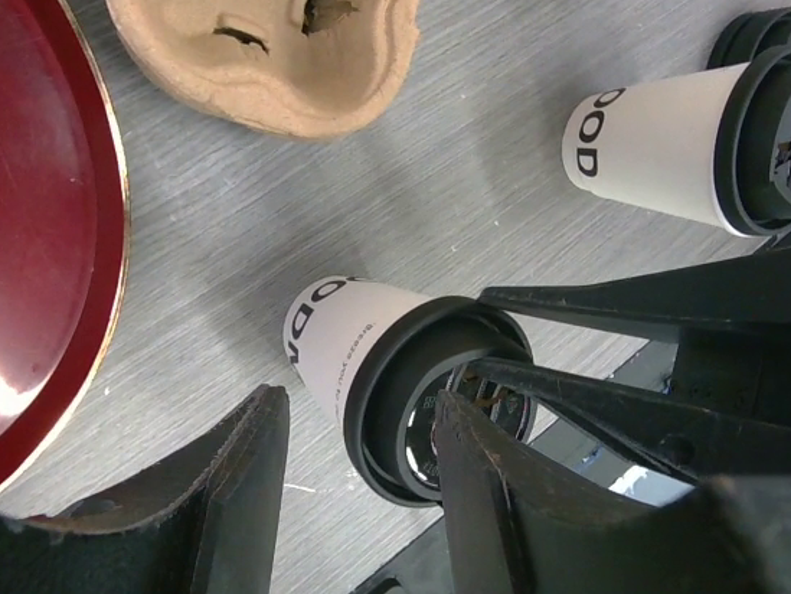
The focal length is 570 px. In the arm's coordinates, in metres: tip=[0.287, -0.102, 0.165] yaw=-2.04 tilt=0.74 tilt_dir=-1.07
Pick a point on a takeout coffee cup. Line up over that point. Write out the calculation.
Takeout coffee cup: pixel (373, 348)
Going straight down, the gripper lands at: (219, 286)
Offset right in the picture ~ 0.031 m
Offset up in the picture ~ -0.006 m
Picture right, in the arm's axes = (cos(yaw), sin(yaw)) = (cos(-2.04), sin(-2.04)) = (-0.452, -0.892)
Picture up, in the arm's axes = (-sin(yaw), cos(yaw)) = (0.892, -0.452)
Move = offset right * picture right + offset up * picture up = 0.031 * (-0.452, -0.892) + (-0.006) * (0.892, -0.452) = (-0.019, -0.025) m
Goal = tip + move = (0.287, -0.102) + (-0.019, -0.025) = (0.268, -0.127) m
Length of the move = sqrt((-0.019)**2 + (-0.025)**2) = 0.031 m
Already lined up (within 0.02 m)? 0.031 >= 0.02, so no
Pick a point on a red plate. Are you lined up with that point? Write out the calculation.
Red plate: pixel (20, 221)
Going straight down, the gripper lands at: (219, 286)
Offset right in the picture ~ -0.079 m
Offset up in the picture ~ 0.036 m
Picture right, in the arm's axes = (cos(yaw), sin(yaw)) = (cos(-2.04), sin(-2.04)) = (-0.452, -0.892)
Picture up, in the arm's axes = (-sin(yaw), cos(yaw)) = (0.892, -0.452)
Move = offset right * picture right + offset up * picture up = -0.079 * (-0.452, -0.892) + 0.036 * (0.892, -0.452) = (0.068, 0.054) m
Goal = tip + move = (0.287, -0.102) + (0.068, 0.054) = (0.355, -0.048) m
Length of the move = sqrt(0.068**2 + 0.054**2) = 0.087 m
Lined up (within 0.02 m)? 0.087 >= 0.02, so no
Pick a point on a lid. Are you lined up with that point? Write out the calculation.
Lid: pixel (772, 166)
Going straight down, the gripper lands at: (219, 286)
Offset right in the picture ~ 0.221 m
Offset up in the picture ~ 0.059 m
Picture right, in the arm's axes = (cos(yaw), sin(yaw)) = (cos(-2.04), sin(-2.04)) = (-0.452, -0.892)
Picture up, in the arm's axes = (-sin(yaw), cos(yaw)) = (0.892, -0.452)
Move = offset right * picture right + offset up * picture up = 0.221 * (-0.452, -0.892) + 0.059 * (0.892, -0.452) = (-0.047, -0.224) m
Goal = tip + move = (0.287, -0.102) + (-0.047, -0.224) = (0.240, -0.326) m
Length of the move = sqrt((-0.047)**2 + (-0.224)**2) = 0.229 m
Lined up (within 0.02 m)? 0.229 >= 0.02, so no
